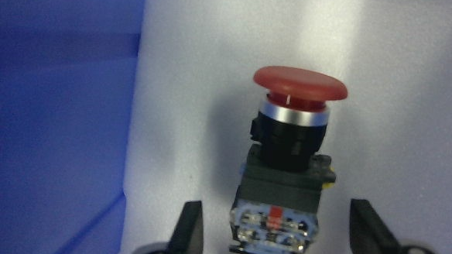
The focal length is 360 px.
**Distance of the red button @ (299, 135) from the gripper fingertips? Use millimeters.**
47 mm.

